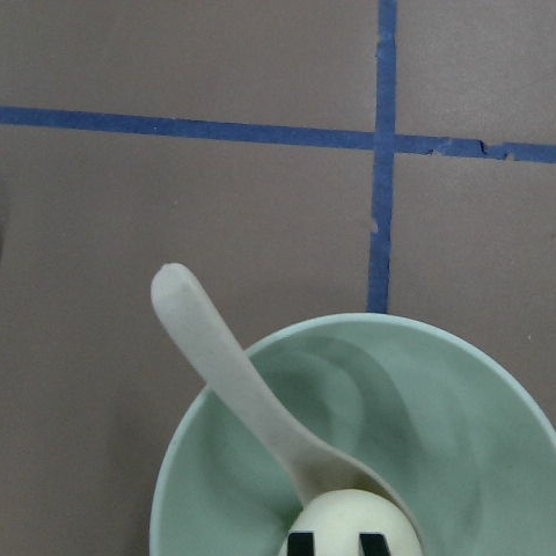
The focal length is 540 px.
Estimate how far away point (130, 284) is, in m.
0.244
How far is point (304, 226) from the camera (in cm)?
25.1
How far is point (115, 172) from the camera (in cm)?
25.9
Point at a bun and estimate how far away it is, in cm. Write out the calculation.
Pixel: (350, 516)
Endpoints: (294, 522), (408, 522)
Size in the image = 408 − 294 = 114 px
True size ≈ 3.7 cm
Distance from the camera = focal length × true size / size in the image = 540 × 3.7 / 114 = 17.5 cm
